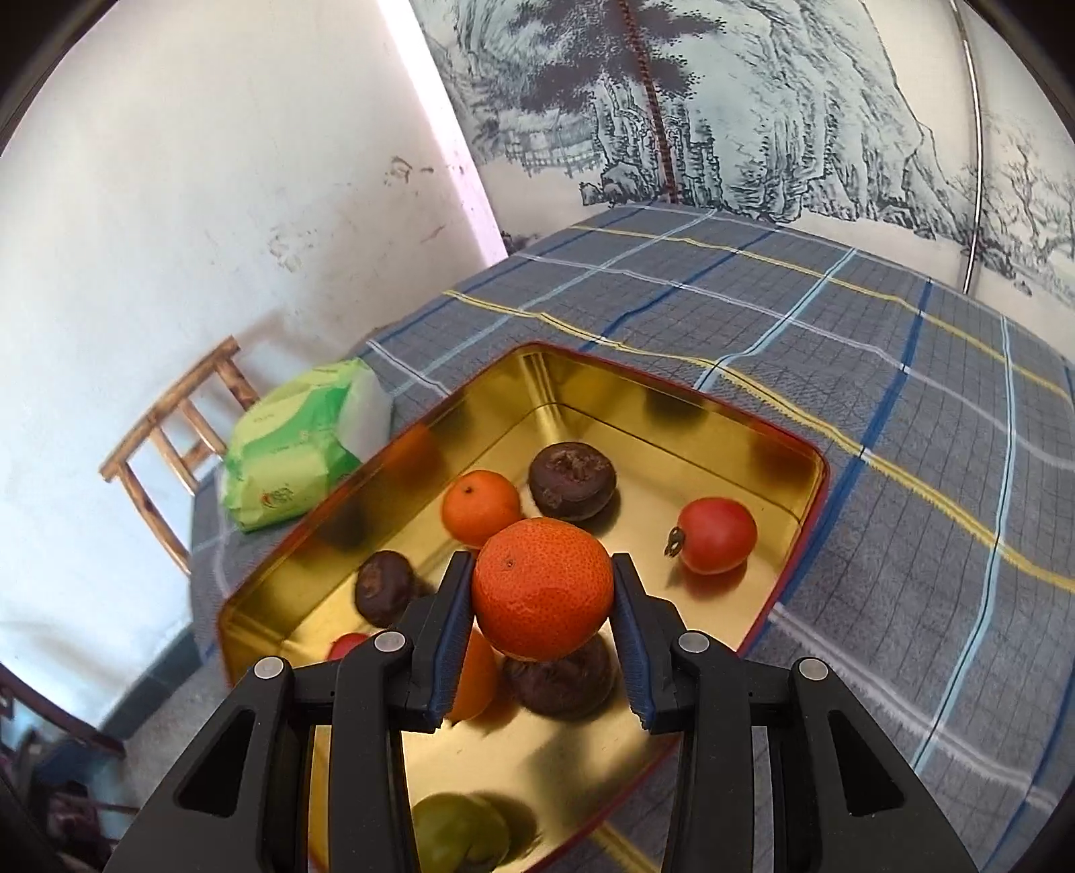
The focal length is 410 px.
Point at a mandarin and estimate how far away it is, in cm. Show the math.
Location: (543, 577)
Opposite edges: (471, 589), (613, 589)
Span in pixels = 613 - 471 = 142 px
Physical span ≈ 3.6 cm
Depth = focal length · physical span / span in pixels = 410 · 3.6 / 142 = 10.4 cm
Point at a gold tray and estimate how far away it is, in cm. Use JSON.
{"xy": [677, 446], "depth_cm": 20.4}
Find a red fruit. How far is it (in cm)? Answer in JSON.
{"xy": [714, 534], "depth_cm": 14.7}
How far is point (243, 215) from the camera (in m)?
0.592
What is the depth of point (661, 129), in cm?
48.1
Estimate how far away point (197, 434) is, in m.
0.648
